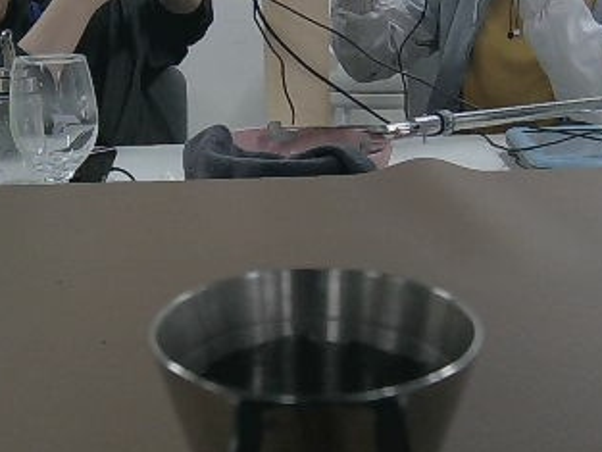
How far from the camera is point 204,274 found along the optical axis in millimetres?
497

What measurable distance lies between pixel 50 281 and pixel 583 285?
286 mm

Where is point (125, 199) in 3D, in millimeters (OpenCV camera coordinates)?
(-129, -20, 655)

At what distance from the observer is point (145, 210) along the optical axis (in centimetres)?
62.5

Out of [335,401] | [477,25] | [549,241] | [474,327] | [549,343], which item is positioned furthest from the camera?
[477,25]

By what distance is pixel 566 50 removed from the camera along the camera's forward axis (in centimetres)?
133.8

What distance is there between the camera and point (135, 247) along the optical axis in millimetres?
548

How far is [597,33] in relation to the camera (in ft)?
4.40

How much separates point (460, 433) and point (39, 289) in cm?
25.0

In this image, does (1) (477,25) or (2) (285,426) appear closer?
(2) (285,426)

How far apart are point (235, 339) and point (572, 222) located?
0.48m

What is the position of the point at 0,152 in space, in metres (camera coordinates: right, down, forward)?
(-0.275, -0.067, 0.810)

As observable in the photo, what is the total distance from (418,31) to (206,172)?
36.55 inches

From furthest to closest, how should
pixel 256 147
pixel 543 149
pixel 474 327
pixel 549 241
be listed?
pixel 543 149, pixel 256 147, pixel 549 241, pixel 474 327

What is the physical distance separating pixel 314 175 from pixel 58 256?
307 millimetres

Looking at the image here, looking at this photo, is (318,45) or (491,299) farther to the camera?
(318,45)

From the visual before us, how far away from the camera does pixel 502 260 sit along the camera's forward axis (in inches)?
20.19

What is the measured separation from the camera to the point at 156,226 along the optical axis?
588 millimetres

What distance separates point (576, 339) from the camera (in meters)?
0.41

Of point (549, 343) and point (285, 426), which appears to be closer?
point (285, 426)

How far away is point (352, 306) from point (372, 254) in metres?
0.38

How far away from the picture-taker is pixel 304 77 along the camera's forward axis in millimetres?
1281

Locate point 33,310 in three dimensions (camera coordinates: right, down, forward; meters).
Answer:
(-0.135, 0.043, 0.448)
